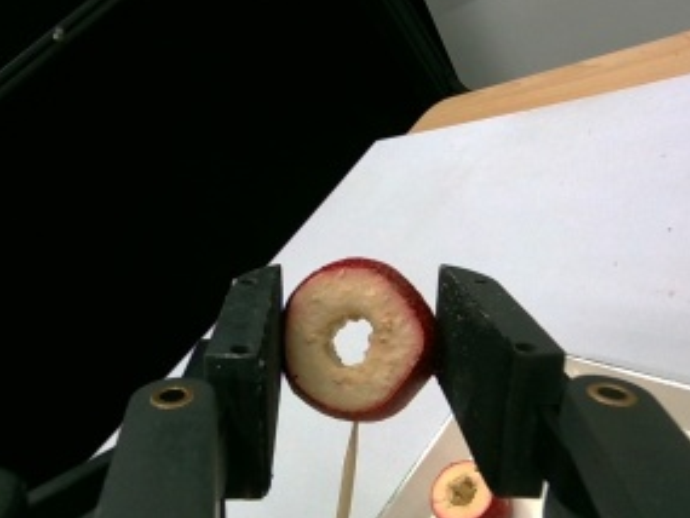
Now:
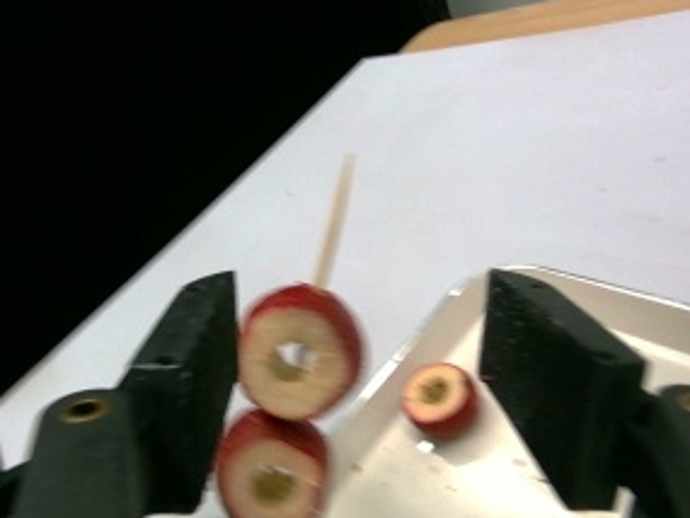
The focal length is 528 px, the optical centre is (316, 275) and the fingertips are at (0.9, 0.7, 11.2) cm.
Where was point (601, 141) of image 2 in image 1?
[609, 213]
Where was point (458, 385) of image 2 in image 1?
[484, 485]
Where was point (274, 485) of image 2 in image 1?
out of view
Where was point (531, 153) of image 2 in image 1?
[542, 229]
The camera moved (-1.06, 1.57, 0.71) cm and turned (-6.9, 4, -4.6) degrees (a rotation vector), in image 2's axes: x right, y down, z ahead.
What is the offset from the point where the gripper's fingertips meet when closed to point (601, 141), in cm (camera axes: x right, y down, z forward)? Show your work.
In image 1: (609, 213)
Lens distortion: small
Corrected for the turn = (609, 213) rotated by (6.9, -4, 4.6) degrees = (574, 173)
Parallax in y = 173 - 141 = 32 px
Pixels from centre = 173 - 275 = -102 px
Depth = (focal length * move down - pixels from centre * move ahead) / parallax = (528 * 1.57 - (-102) * 0.71) / 32 = (828.96 - (-72.42)) / 32 = 901.38 / 32 = 28.2 cm
Right of the camera ≈ 15.4 cm
Down from the camera ≈ -7.2 cm
Offset = (right, down, depth) - fingertips = (15.4, -7.2, 28.2) - (0.9, 0.7, 11.2) = (14.5, -7.9, 17.0) cm
Between the fingers? no
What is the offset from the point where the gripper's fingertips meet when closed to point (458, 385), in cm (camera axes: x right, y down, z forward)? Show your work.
In image 1: (484, 485)
Lens distortion: small
Corrected for the turn = (484, 485) rotated by (6.9, -4, 4.6) degrees = (425, 422)
Parallax in y = 422 - 385 = 37 px
Pixels from centre = 422 - 275 = 147 px
Depth = (focal length * move down - pixels from centre * move ahead) / parallax = (528 * 1.57 - 147 * 0.71) / 37 = (828.96 - 104.37) / 37 = 724.59 / 37 = 19.6 cm
Right of the camera = (x - centre x) * depth / focal length = (458 - 316) * 19.6 / 528 = 5.3 cm
Down from the camera = (y - centre y) * depth / focal length = (385 - 275) * 19.6 / 528 = 4.1 cm
Offset = (right, down, depth) - fingertips = (5.3, 4.1, 19.6) - (0.9, 0.7, 11.2) = (4.4, 3.4, 8.4) cm
Between the fingers? no
